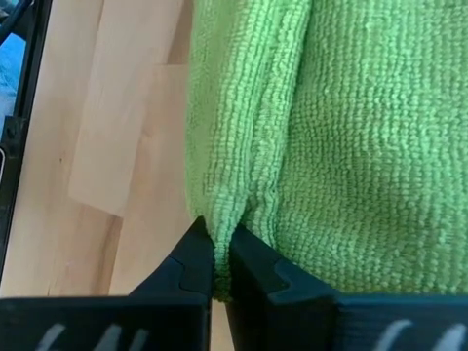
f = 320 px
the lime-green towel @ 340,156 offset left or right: Right 0.033 meters.
